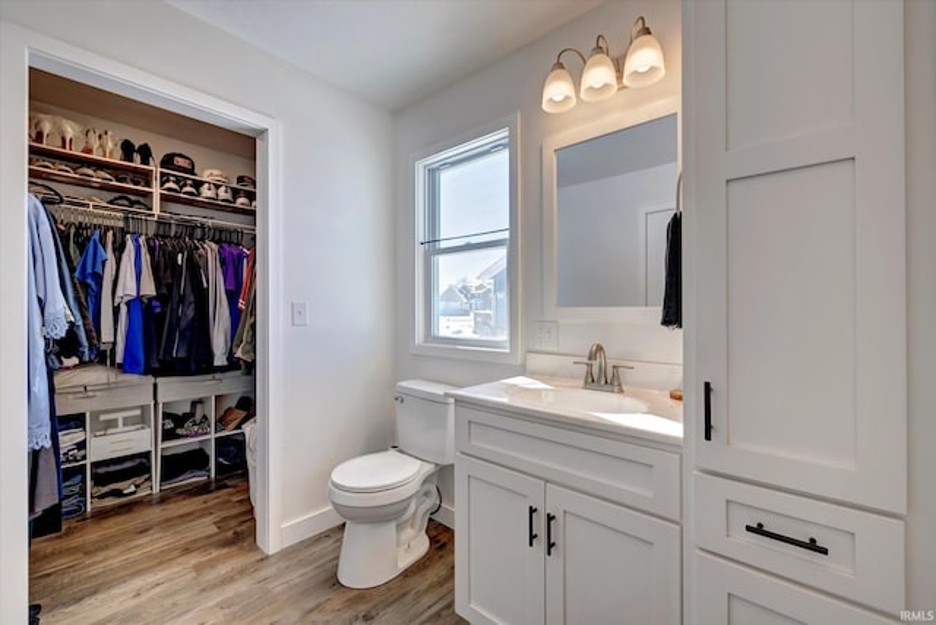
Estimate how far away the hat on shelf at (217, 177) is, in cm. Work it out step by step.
Edges: (201, 174), (229, 178)
Actual size ≈ 20.5 cm
Size in pixels = √((229 - 201)² + (178 - 174)²) = 28 px
Focal length ≈ 400 px
Depth = focal length · actual size / size in pixels = 400 · 20.5 / 28 = 292.9 cm
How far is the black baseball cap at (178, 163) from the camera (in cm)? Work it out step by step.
Edges: (161, 159), (195, 167)
Actual size ≈ 24.7 cm
Size in pixels = √((195 - 161)² + (167 - 159)²) = 35 px
Depth = focal length · actual size / size in pixels = 400 · 24.7 / 35 = 282.3 cm
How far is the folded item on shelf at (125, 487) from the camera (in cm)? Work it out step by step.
Edges: (91, 492), (150, 484)
Actual size ≈ 37.4 cm
Size in pixels = √((150 - 91)² + (492 - 484)²) = 60 px
Depth = focal length · actual size / size in pixels = 400 · 37.4 / 60 = 249.3 cm
